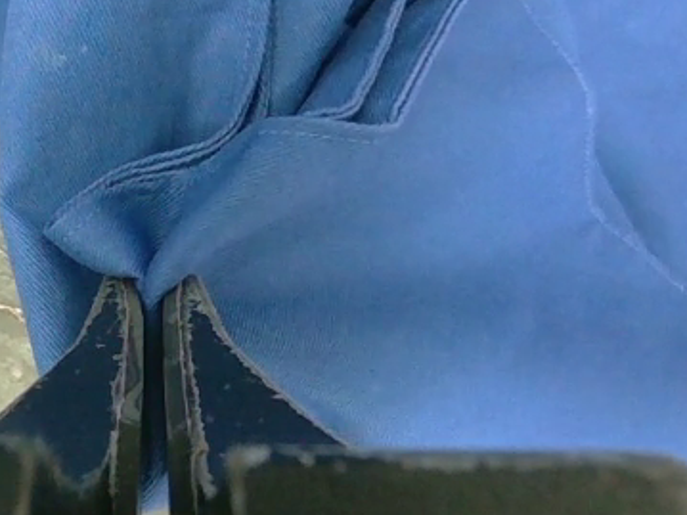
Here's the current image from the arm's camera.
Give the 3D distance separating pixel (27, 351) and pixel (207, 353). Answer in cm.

Roughly 15.5 cm in a straight line.

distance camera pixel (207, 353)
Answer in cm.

The camera is 10.1 cm from pixel (207, 353).

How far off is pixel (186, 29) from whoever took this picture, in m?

Roughly 0.156 m from the viewpoint.

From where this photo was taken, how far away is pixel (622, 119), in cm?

Maybe 31.3 cm.

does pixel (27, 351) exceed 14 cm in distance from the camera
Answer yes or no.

yes

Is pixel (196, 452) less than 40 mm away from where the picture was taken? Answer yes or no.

no

